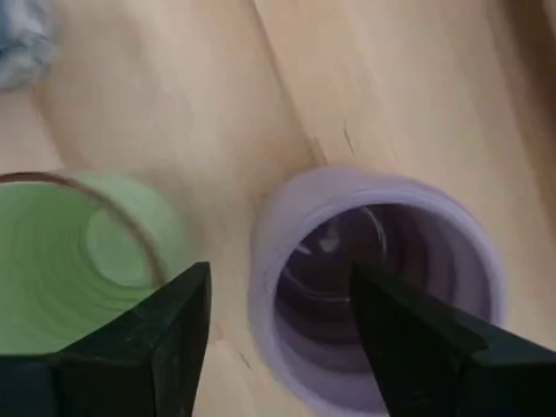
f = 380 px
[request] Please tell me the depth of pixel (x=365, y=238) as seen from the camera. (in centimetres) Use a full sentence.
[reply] Pixel (x=365, y=238) sits 21 cm from the camera.
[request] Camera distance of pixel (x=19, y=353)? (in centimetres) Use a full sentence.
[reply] Pixel (x=19, y=353) lies at roughly 14 cm from the camera.
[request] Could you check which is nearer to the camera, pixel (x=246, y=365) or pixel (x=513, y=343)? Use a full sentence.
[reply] Between pixel (x=246, y=365) and pixel (x=513, y=343), the one closer to the camera is pixel (x=513, y=343).
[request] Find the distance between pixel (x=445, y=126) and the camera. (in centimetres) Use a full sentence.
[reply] Pixel (x=445, y=126) is at a depth of 21 cm.
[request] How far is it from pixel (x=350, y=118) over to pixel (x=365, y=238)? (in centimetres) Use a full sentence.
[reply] The real-world distance between pixel (x=350, y=118) and pixel (x=365, y=238) is approximately 7 cm.
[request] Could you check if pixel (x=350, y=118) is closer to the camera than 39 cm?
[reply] yes
